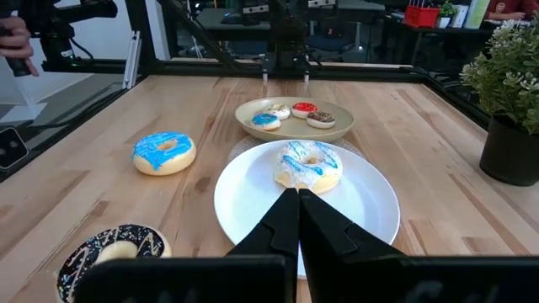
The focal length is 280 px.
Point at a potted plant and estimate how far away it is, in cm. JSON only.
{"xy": [502, 74], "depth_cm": 31.1}
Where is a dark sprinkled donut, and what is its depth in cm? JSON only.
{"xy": [131, 232], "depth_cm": 24.1}
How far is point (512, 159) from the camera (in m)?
0.342
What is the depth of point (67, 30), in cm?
72.5
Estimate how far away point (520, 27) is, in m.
0.313
